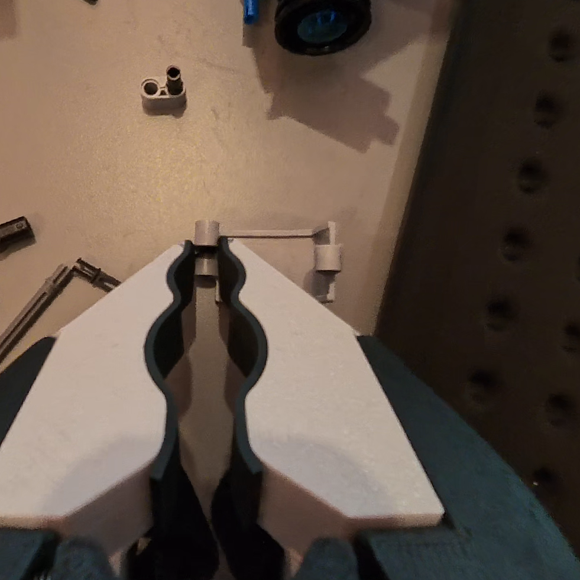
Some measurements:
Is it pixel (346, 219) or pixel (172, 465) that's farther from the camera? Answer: Pixel (346, 219).
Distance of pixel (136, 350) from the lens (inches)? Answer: Roughly 3 inches.
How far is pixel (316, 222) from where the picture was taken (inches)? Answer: Roughly 7 inches.
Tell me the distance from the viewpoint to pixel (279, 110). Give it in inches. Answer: Roughly 7 inches.
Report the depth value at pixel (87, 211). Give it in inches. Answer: Roughly 6 inches.
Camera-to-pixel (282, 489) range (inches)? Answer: Roughly 3 inches.
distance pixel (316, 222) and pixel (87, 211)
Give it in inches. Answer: Roughly 3 inches.
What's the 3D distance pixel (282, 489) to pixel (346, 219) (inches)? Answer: Roughly 5 inches.
